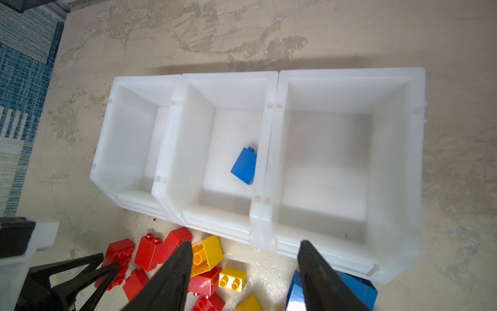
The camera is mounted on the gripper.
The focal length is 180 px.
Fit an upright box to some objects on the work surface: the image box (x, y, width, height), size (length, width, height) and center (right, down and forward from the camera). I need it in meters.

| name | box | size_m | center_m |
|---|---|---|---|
| yellow toy brick | [219, 268, 27, 25] | [0.032, 0.017, 0.024] | [-0.019, 0.150, 0.231] |

